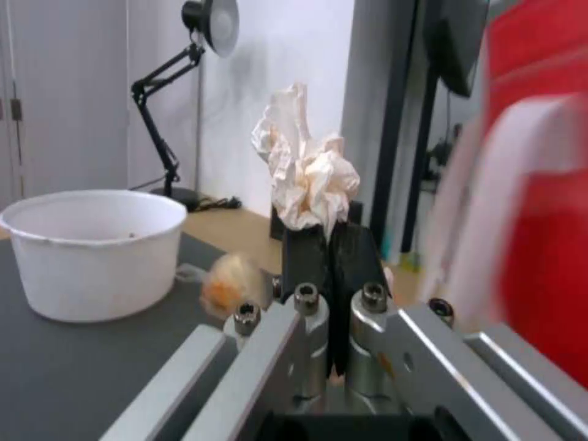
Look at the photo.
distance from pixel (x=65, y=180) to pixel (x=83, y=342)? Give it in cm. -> 88.8 cm
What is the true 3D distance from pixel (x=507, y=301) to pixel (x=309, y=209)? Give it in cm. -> 10.9 cm
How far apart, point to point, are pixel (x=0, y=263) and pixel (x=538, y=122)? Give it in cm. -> 69.8 cm
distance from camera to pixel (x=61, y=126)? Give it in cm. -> 100.5 cm
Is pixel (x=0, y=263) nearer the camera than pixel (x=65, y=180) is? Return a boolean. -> true
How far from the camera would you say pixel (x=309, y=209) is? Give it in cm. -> 12.7 cm
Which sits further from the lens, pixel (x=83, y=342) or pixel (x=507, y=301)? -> pixel (x=83, y=342)
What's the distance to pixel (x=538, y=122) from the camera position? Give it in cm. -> 11.9 cm
